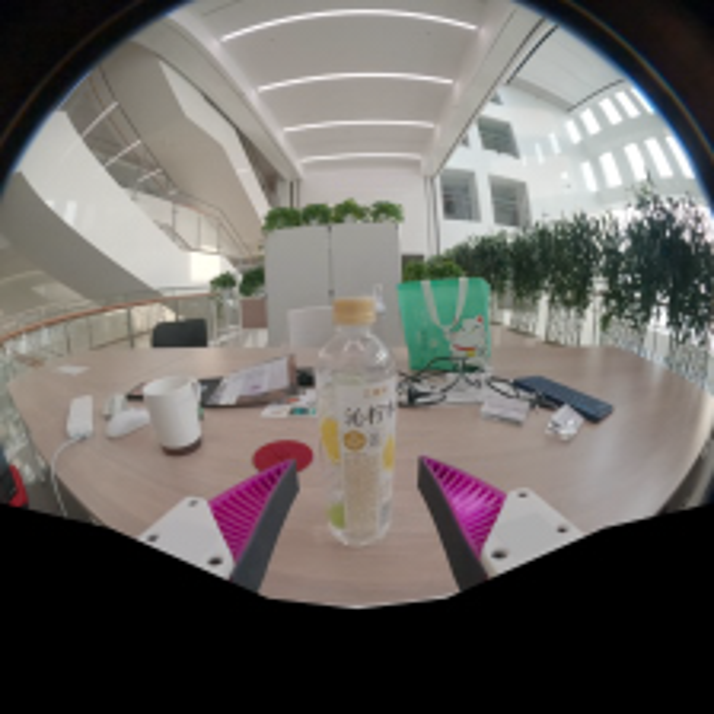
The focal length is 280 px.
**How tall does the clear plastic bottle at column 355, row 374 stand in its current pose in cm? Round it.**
22

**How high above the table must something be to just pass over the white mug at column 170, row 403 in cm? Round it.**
11

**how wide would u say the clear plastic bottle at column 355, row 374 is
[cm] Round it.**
5

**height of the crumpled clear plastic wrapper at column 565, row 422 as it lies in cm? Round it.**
2

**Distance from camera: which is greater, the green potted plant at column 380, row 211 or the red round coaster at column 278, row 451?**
green potted plant

